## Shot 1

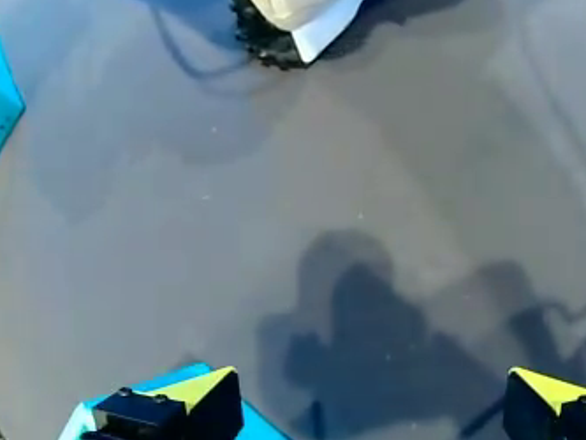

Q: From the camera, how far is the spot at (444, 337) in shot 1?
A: 247 millimetres
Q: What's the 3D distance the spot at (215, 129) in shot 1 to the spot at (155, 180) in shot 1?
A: 70 millimetres
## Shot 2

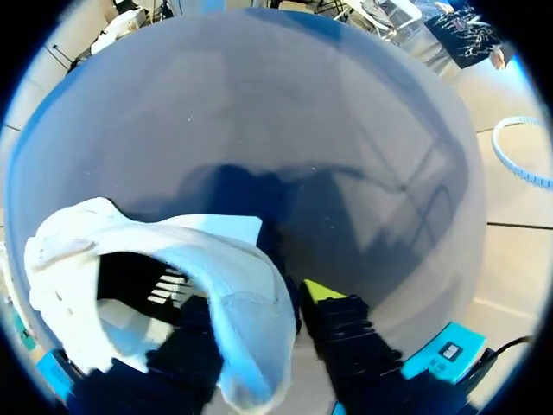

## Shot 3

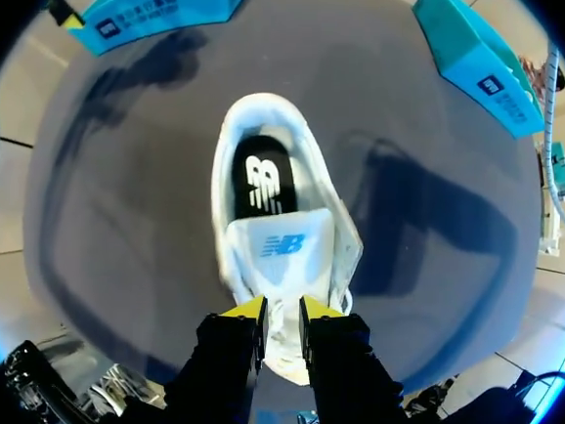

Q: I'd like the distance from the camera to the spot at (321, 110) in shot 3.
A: 234 millimetres
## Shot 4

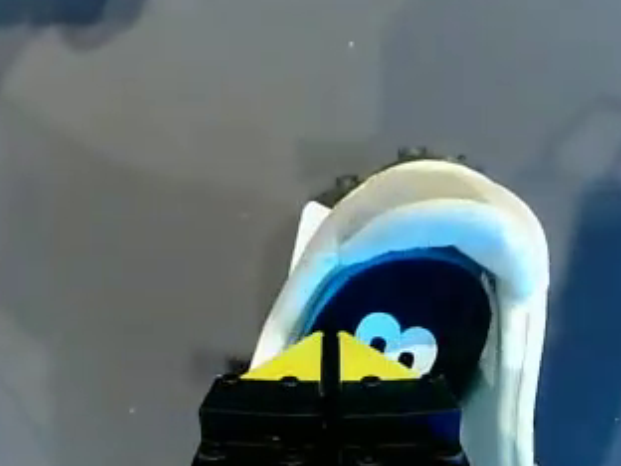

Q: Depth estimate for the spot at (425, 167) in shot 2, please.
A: 186 millimetres
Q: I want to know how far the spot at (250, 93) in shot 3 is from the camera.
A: 232 millimetres
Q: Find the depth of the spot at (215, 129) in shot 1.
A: 317 millimetres
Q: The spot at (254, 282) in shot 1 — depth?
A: 284 millimetres
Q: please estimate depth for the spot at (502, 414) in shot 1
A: 225 millimetres
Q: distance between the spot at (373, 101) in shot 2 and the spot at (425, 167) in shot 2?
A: 117 millimetres
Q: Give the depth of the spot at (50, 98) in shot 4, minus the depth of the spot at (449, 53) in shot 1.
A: -70 millimetres
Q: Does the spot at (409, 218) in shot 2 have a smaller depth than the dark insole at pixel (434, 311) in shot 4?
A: No
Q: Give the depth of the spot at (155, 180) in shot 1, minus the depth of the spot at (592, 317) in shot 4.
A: 132 millimetres
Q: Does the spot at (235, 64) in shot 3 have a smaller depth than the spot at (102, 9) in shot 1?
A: Yes
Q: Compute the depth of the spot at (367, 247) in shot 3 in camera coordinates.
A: 233 millimetres
